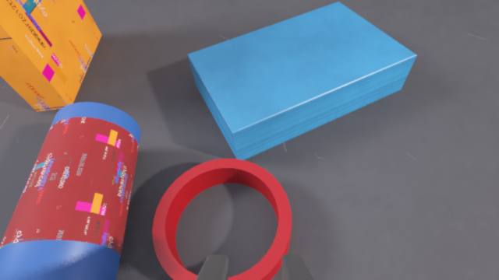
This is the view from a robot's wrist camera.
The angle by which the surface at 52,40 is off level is 90 deg.
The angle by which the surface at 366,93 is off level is 90 deg.
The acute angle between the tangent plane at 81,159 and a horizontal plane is 26 deg.
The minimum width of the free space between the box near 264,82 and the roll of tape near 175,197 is 1 cm.
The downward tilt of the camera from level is 53 deg.
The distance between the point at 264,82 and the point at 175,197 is 12 cm.
